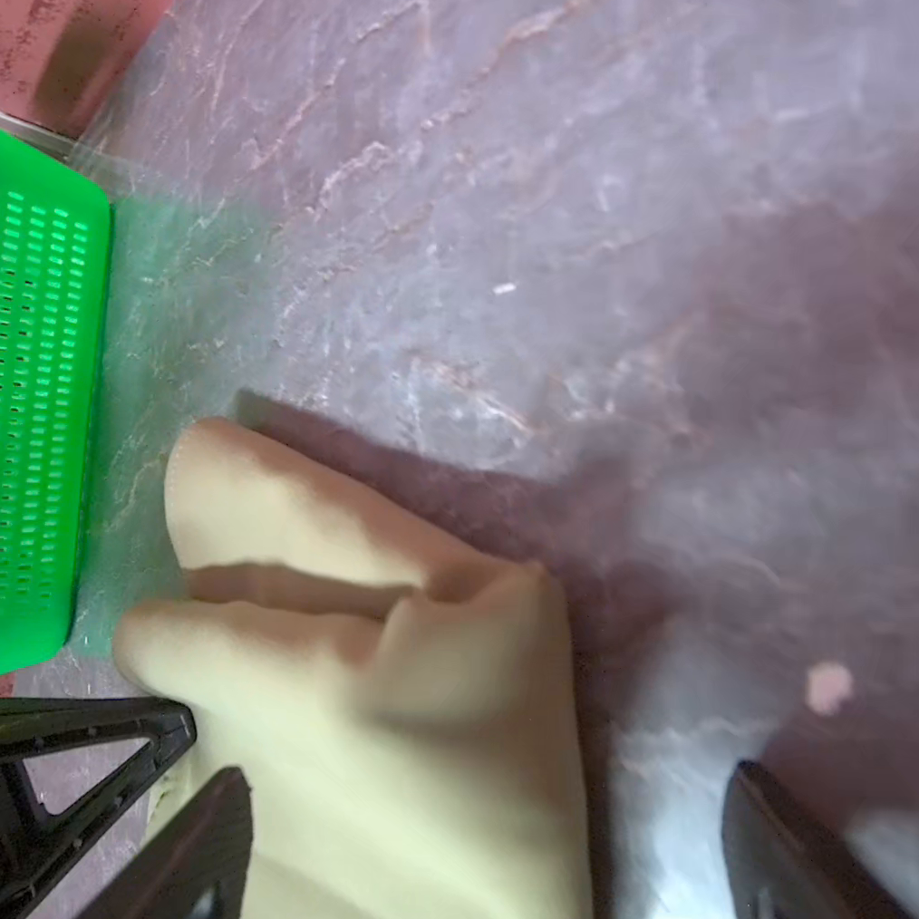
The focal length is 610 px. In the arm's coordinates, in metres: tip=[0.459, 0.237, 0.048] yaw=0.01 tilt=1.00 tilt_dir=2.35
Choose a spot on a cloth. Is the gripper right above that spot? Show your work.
Cloth: pixel (359, 653)
Where the gripper would land: (584, 765)
Gap right in the picture ≈ -0.052 m
Gap up in the picture ≈ 0.016 m
Picture right, in the arm's axes = (cos(yaw), sin(yaw)) = (cos(0.01), sin(0.01)) = (1.000, 0.010)
Picture up, in the arm's axes = (-sin(yaw), cos(yaw)) = (-0.010, 1.000)
Move = gap right · picture right + gap up · picture up = -0.052 · (1.000, 0.010) + 0.016 · (-0.010, 1.000) = (-0.052, 0.015) m
New position = tip + move = (0.459, 0.237) + (-0.052, 0.015) = (0.407, 0.252) m
Length of the move = √((-0.052)² + 0.015²) = 0.054 m
Lined up (within 0.02 m)? 0.054 ≥ 0.02, so no
